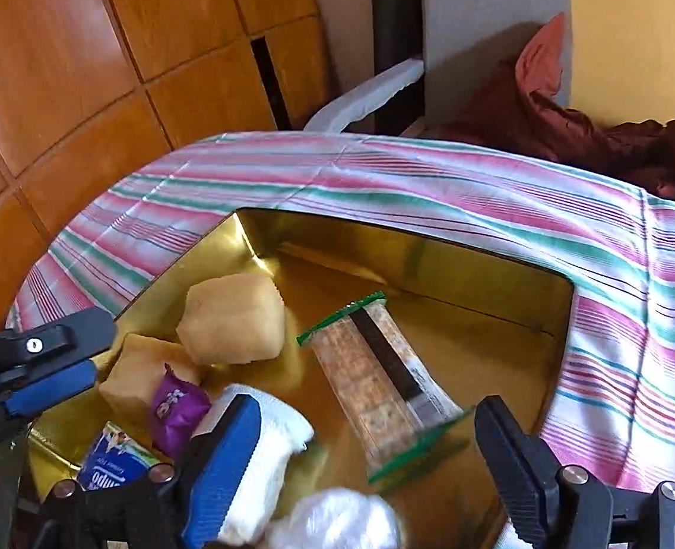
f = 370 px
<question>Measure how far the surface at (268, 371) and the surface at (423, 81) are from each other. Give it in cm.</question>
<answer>88.9 cm</answer>
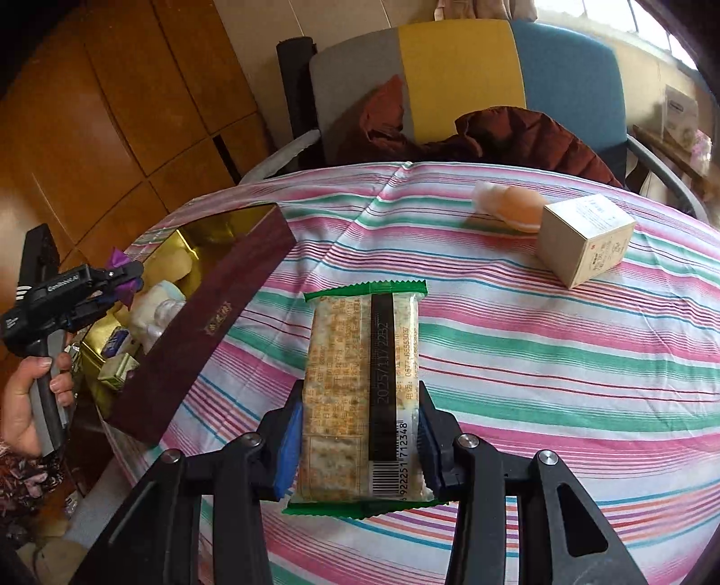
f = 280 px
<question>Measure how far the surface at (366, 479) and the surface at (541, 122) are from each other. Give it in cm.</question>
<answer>60.3 cm</answer>
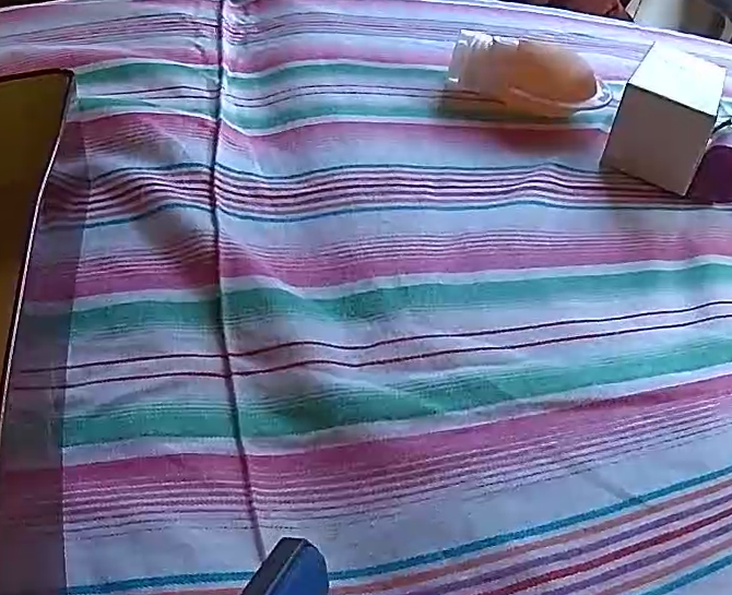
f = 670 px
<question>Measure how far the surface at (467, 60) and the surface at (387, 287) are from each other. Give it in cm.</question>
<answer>16.9 cm</answer>
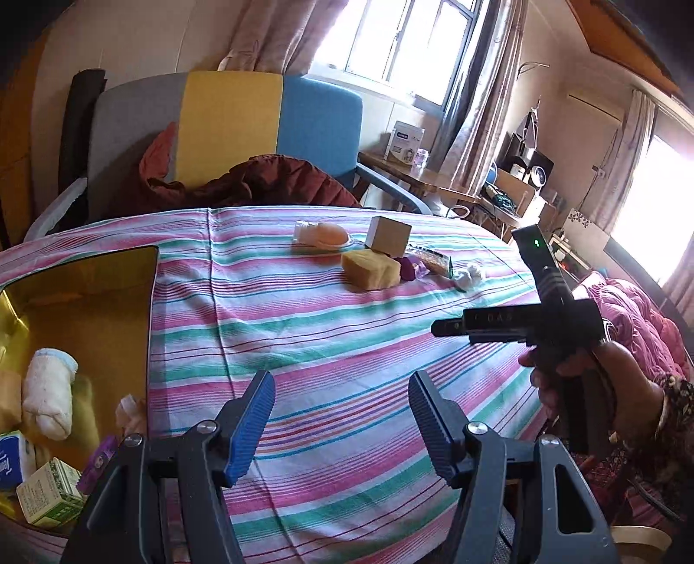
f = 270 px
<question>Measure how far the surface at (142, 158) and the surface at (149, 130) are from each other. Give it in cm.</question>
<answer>20.4 cm</answer>
